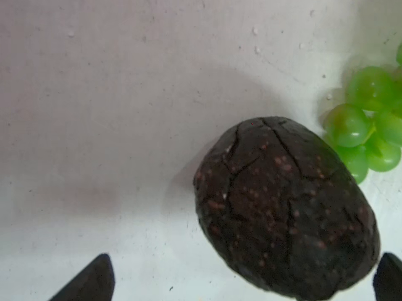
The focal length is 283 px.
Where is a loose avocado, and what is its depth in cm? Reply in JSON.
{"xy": [286, 209], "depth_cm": 8.1}
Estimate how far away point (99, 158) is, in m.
0.115
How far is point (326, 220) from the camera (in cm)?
8.1
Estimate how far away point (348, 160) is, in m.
0.126
